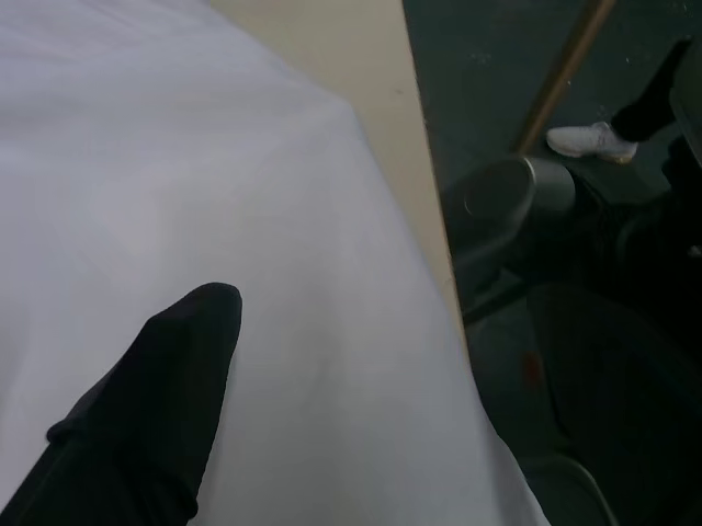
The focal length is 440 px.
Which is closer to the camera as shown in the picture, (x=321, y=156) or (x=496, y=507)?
(x=496, y=507)

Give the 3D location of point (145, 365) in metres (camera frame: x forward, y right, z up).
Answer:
(0.064, -0.031, -0.015)

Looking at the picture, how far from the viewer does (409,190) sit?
0.164 meters

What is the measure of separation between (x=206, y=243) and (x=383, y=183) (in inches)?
2.60

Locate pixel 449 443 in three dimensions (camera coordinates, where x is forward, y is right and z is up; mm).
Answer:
(106, 24, -44)

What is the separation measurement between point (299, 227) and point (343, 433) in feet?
0.213

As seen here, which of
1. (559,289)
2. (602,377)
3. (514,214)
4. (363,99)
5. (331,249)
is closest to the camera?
(602,377)

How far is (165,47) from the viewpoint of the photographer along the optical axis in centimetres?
18.9

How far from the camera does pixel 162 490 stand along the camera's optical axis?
2.44 inches

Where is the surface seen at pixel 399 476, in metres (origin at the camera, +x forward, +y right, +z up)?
(0.101, 0.011, -0.049)

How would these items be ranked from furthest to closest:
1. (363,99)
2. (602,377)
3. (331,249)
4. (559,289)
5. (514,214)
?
(514,214) → (363,99) → (331,249) → (559,289) → (602,377)

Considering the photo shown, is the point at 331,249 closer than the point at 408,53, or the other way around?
the point at 331,249

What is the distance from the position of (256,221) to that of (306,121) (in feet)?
0.183

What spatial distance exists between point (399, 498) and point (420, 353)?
0.118 ft

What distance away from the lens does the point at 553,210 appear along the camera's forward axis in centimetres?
36.2

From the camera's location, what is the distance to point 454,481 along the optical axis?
3.96 inches

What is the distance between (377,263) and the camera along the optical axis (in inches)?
5.31

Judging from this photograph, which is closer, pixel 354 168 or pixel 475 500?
pixel 475 500

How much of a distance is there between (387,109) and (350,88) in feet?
0.065

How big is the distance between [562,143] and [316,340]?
1.107 meters

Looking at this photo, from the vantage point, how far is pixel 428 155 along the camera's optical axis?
0.180 m

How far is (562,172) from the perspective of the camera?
376 mm

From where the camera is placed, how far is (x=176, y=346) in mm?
69
